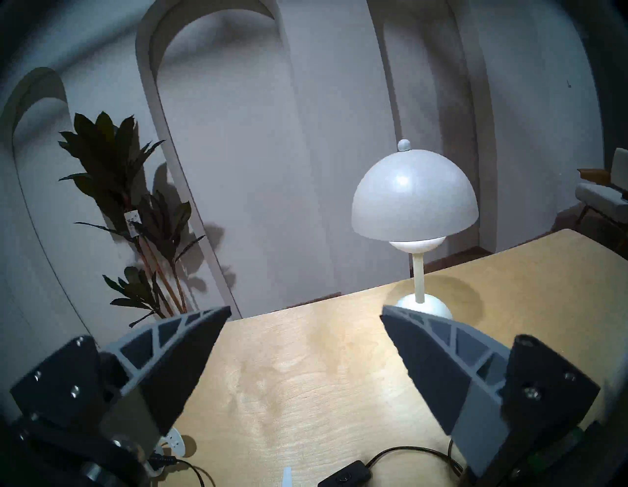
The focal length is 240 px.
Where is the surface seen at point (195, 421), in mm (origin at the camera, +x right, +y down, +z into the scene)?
(-187, 294, 342)

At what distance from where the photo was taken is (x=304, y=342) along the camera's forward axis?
459 mm

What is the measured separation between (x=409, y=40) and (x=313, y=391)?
2057 mm

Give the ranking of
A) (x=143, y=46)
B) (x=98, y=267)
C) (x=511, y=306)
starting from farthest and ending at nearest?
1. (x=98, y=267)
2. (x=143, y=46)
3. (x=511, y=306)

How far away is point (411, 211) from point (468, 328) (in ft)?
0.70

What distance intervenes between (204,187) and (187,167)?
15.7 centimetres

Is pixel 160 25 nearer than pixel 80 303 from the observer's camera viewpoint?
Yes

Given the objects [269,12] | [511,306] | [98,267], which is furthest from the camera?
[98,267]

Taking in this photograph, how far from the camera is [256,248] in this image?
1.68 meters

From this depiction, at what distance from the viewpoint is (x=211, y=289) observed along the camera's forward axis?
1521 mm

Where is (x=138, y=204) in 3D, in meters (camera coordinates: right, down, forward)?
(-0.899, -0.197, 1.156)

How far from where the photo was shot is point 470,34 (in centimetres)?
134.0

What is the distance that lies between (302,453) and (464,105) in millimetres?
2218

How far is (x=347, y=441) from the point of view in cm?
27.6

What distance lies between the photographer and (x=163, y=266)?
1.36 meters

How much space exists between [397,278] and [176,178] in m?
1.61

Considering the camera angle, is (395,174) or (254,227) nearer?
(395,174)

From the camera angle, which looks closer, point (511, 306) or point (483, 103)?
point (511, 306)

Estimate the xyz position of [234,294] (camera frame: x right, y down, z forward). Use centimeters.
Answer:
(-57.0, 39.8, 177.1)

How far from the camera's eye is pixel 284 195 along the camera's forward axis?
1.59 m

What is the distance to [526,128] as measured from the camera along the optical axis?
1.53 m

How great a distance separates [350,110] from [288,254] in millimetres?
1022

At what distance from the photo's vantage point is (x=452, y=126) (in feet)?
5.39
